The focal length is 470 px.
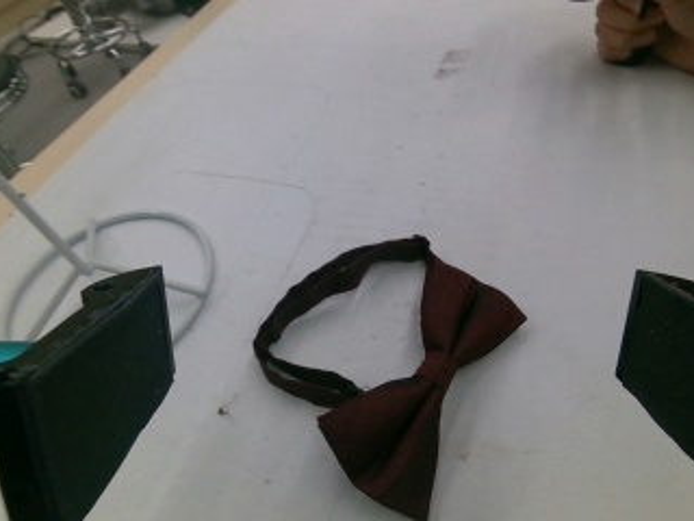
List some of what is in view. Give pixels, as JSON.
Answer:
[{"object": "bow tie", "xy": [419, 400]}]

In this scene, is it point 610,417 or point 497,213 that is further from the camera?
point 497,213

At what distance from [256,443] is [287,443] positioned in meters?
0.015

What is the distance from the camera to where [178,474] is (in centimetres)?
22.3

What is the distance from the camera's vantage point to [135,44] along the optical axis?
1.966 meters

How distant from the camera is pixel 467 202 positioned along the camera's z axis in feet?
1.022

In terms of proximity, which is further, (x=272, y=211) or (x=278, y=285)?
(x=272, y=211)

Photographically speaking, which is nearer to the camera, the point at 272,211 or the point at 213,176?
the point at 272,211

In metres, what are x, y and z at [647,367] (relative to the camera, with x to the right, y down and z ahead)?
(0.057, 0.020, 0.089)

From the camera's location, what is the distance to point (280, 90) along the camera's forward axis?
17.06 inches

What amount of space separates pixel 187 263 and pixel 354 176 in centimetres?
13.1

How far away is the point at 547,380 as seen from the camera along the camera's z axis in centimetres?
22.8

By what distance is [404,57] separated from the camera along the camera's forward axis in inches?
17.43

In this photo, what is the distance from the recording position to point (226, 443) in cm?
22.9

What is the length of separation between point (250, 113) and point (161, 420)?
27.2 cm

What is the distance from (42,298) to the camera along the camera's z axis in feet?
1.004

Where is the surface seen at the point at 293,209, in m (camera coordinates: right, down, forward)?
(-0.037, -0.036, 0.329)

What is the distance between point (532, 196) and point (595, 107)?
11.5 centimetres
